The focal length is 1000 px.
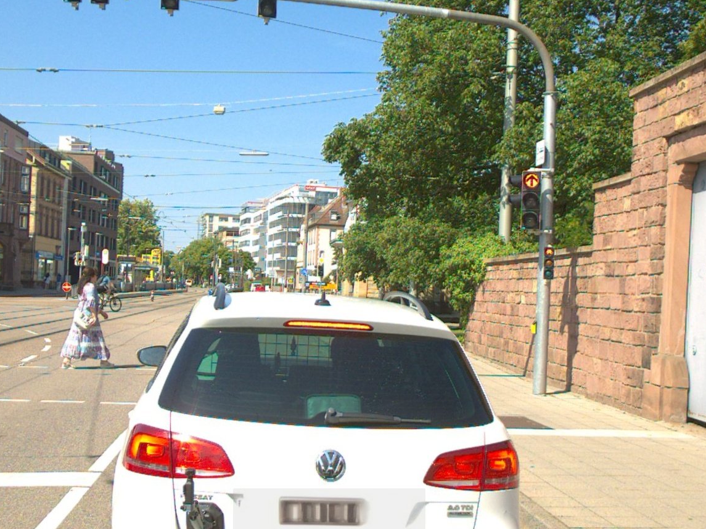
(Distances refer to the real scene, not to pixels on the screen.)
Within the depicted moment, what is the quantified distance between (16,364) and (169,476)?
1417 centimetres

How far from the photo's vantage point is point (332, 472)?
3592mm

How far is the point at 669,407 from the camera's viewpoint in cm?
1176

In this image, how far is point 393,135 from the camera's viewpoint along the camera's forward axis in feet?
85.4

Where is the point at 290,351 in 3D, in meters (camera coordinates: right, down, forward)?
(-0.24, 0.32, 3.79)

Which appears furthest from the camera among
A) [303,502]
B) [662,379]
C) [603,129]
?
[603,129]

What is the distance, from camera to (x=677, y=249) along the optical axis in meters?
11.9

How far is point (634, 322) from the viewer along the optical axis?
42.2ft

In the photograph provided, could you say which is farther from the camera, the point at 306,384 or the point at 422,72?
the point at 422,72

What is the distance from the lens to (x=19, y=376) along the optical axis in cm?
1461

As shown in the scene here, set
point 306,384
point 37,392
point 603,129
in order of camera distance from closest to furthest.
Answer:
1. point 306,384
2. point 37,392
3. point 603,129

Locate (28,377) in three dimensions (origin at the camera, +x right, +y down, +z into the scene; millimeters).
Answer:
(-4824, 1605, 14501)

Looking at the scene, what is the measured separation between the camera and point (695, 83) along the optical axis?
11.4 meters

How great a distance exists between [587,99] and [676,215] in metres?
9.02

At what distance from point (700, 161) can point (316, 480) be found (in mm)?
9341

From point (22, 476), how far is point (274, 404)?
438 centimetres

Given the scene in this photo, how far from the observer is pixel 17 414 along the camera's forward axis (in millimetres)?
10727

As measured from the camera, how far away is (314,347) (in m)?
3.88

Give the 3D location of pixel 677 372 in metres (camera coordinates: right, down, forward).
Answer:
(3.74, 1.20, 11.75)

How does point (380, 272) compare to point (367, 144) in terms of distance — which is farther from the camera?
point (380, 272)

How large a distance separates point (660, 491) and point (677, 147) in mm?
5715

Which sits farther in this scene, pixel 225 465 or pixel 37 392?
pixel 37 392

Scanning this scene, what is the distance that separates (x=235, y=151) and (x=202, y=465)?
55098mm
